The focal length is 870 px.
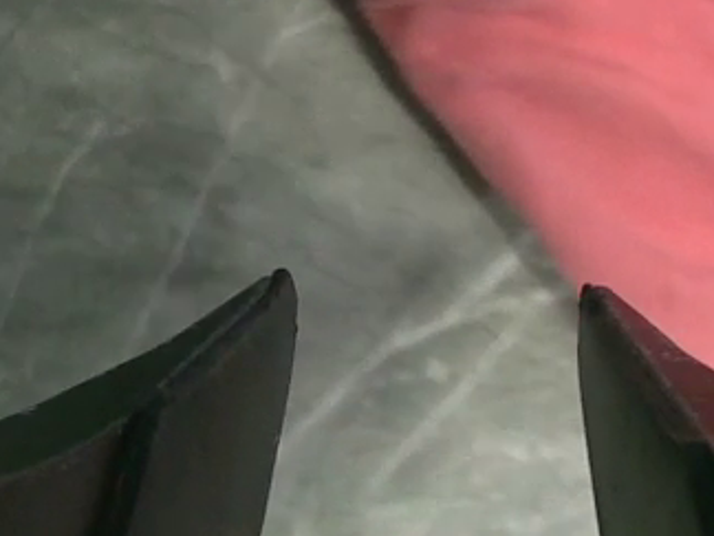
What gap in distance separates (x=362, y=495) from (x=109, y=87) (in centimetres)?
11.4

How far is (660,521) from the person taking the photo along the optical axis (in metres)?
0.085

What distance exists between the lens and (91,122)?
0.134 metres

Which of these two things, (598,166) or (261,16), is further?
(598,166)

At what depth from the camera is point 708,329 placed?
0.231 m

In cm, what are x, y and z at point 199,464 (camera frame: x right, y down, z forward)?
(-1.8, 2.2, 10.5)

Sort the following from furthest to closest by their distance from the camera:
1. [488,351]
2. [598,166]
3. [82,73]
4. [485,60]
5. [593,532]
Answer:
[593,532] > [488,351] > [598,166] > [485,60] > [82,73]

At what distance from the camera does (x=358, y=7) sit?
0.149 meters

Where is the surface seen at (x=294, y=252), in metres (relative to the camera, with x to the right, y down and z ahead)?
(-0.011, -0.003, 0.165)

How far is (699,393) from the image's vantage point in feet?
0.304

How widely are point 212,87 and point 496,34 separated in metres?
0.050

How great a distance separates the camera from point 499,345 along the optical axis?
20.9 centimetres

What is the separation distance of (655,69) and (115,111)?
4.30 inches

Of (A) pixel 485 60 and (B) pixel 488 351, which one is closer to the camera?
(A) pixel 485 60

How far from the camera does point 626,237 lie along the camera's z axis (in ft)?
0.628

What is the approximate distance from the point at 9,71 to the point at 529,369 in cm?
14.4

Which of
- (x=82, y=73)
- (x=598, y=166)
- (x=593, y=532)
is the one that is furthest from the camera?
(x=593, y=532)

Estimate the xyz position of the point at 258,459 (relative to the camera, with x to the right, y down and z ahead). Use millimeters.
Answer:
(-14, 28, 131)

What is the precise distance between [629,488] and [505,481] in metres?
0.139

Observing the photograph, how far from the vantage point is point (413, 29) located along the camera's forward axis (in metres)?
0.143

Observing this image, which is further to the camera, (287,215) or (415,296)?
(415,296)

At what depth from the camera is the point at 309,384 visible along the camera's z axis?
181 mm

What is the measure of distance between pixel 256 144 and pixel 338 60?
2.1 centimetres
